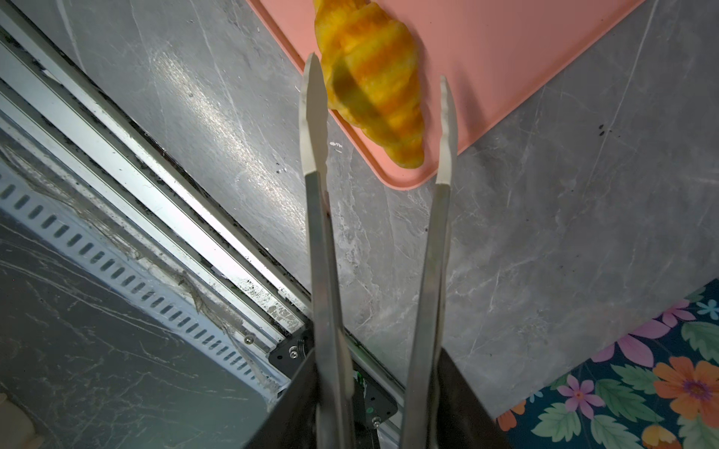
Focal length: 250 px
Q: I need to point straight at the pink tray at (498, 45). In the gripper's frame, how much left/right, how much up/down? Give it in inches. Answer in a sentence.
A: To center the pink tray at (498, 45) on the tool axis, the gripper moves 4.5 in right and 4.5 in up.
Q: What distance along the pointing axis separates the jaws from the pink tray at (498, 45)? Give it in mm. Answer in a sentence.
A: Only counting the approach direction, the pink tray at (498, 45) is forward of the fingertip plane by 208 mm.
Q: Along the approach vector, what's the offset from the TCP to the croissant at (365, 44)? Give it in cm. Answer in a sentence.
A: In the gripper's forward direction, the gap from the tips to the croissant at (365, 44) measures 14.8 cm.
